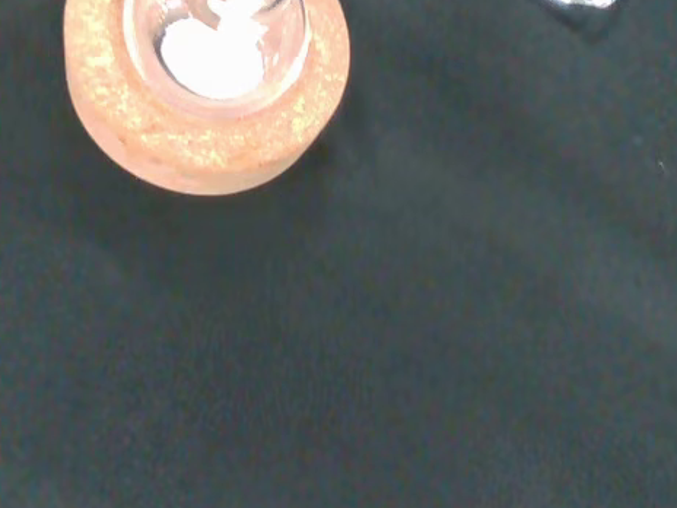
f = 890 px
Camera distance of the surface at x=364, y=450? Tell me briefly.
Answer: The surface at x=364, y=450 is at a depth of 27.0 centimeters.
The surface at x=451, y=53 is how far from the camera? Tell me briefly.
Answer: Seen from the camera, the surface at x=451, y=53 lies at a depth of 30.3 centimeters.
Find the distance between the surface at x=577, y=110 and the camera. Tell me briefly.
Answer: The depth of the surface at x=577, y=110 is 31.3 centimeters.
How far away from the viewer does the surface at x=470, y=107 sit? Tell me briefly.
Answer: Looking through the camera, the surface at x=470, y=107 is about 30.1 centimeters away.
